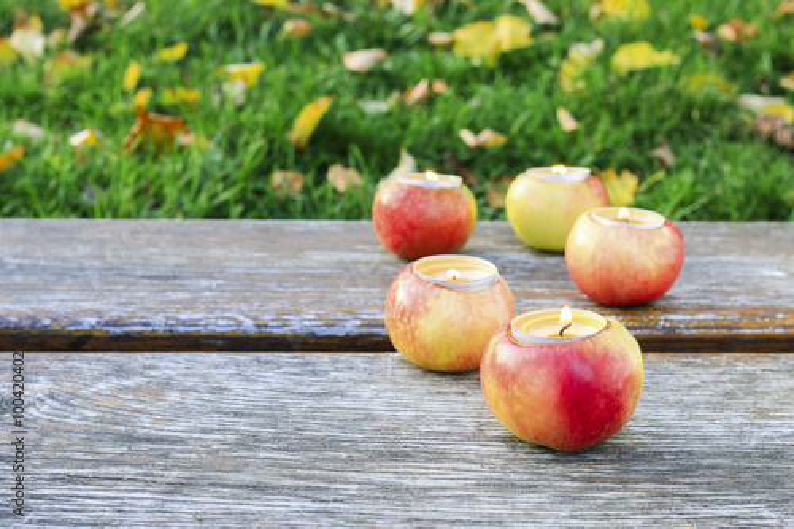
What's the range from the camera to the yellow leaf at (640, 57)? 158.4 cm
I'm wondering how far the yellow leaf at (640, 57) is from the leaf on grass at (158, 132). 62.9 cm
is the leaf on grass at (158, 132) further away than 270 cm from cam No
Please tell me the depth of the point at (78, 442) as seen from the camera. 80.1 cm
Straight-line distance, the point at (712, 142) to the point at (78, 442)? 101.1 cm
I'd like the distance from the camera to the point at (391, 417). 82.0 cm
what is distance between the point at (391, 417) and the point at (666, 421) 18.6 cm
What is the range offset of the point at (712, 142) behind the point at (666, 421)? 73.6 cm
